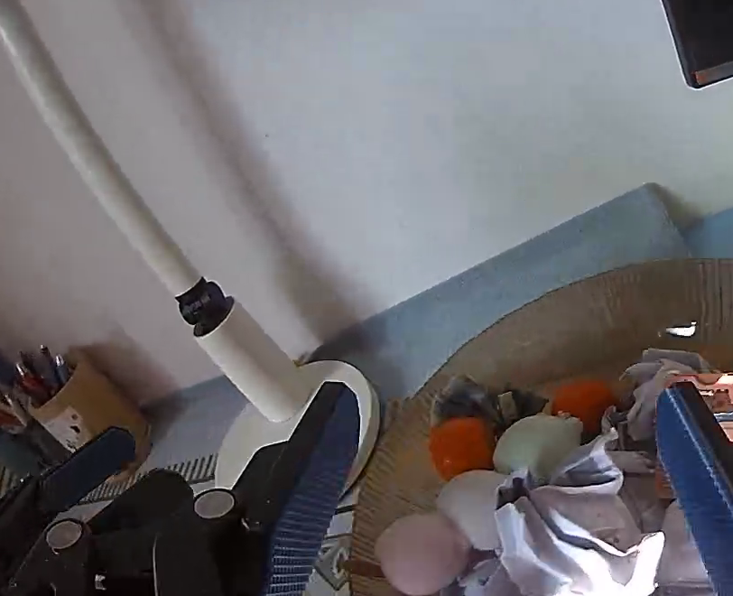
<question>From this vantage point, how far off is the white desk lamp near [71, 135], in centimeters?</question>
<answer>32.1 cm.</answer>
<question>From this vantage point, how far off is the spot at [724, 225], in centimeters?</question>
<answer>36.6 cm.</answer>
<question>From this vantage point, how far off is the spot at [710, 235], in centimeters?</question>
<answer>36.7 cm.</answer>
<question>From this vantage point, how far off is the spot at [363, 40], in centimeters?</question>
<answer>33.9 cm.</answer>
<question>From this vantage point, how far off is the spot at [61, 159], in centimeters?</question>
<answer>42.3 cm.</answer>
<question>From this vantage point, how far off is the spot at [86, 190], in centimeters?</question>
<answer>43.8 cm.</answer>
